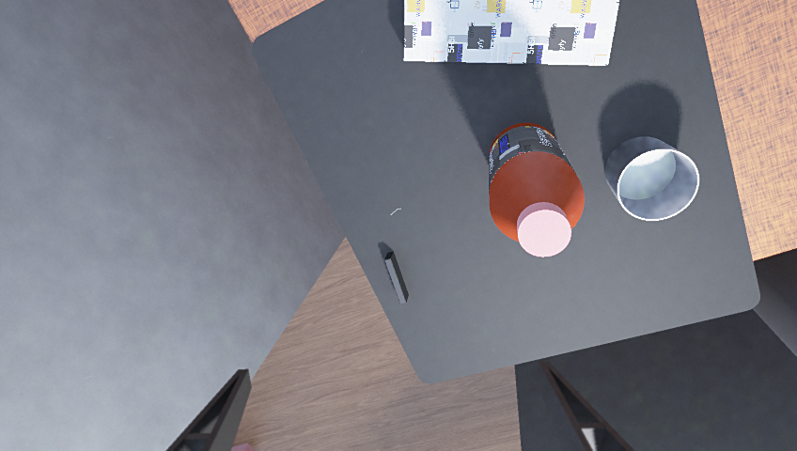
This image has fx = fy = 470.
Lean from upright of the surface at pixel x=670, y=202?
1 degree
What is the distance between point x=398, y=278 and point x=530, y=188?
22 cm
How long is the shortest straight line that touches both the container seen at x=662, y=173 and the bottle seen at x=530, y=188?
4 cm
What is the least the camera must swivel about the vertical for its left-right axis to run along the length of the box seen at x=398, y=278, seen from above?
72 degrees
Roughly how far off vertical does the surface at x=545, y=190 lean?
28 degrees
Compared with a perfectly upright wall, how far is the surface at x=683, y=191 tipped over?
1 degree
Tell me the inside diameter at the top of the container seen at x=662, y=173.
6 cm
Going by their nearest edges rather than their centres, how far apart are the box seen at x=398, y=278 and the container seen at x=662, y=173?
21 cm
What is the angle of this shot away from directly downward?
25 degrees
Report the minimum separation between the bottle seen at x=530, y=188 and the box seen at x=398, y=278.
13 cm
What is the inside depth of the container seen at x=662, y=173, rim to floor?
4 cm
